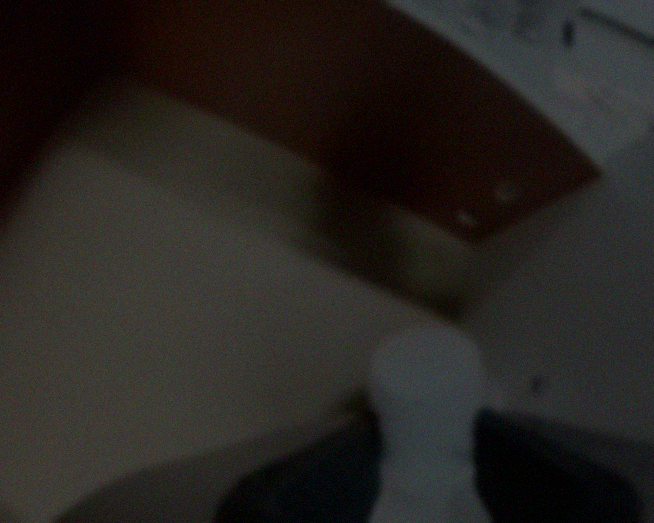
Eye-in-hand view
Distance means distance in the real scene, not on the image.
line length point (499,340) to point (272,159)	0.152m
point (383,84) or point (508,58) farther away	Point (508,58)
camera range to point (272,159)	0.156m
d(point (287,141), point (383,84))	0.066m
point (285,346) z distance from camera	0.135m
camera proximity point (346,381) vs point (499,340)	Point (499,340)
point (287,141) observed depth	0.151m
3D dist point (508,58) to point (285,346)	1.588m
